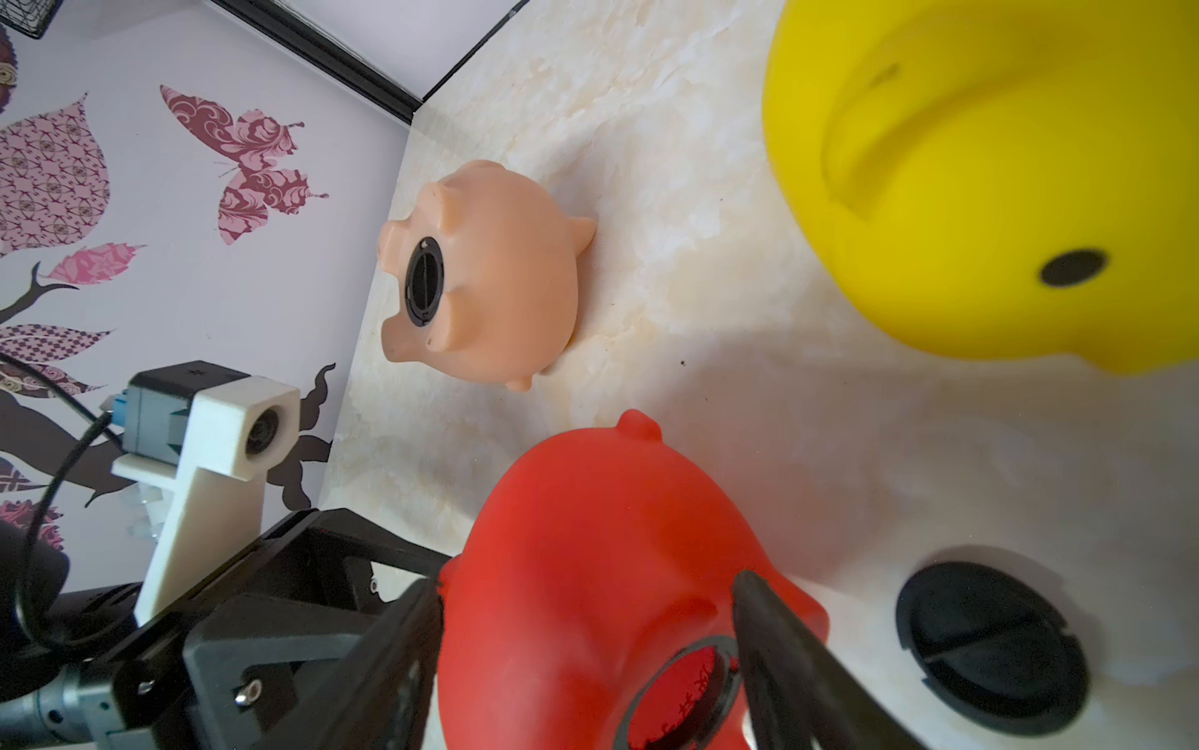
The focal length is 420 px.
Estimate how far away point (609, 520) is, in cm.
11.7
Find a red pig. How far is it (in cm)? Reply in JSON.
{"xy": [584, 552], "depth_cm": 11.2}
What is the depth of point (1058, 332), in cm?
8.2
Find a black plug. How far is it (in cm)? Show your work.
Pixel: (988, 639)
Edge pixels: (949, 706), (1034, 590)
Span in pixels = √((1034 − 949)² + (706 − 590)²) = 144 px
Physical span ≈ 3.7 cm
Depth = focal length × physical span / span in pixels = 420 × 3.7 / 144 = 10.8 cm
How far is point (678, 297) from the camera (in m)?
0.221
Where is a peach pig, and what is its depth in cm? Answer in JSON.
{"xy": [500, 279], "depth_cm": 20.5}
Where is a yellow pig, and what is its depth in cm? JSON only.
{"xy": [973, 163], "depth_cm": 7.0}
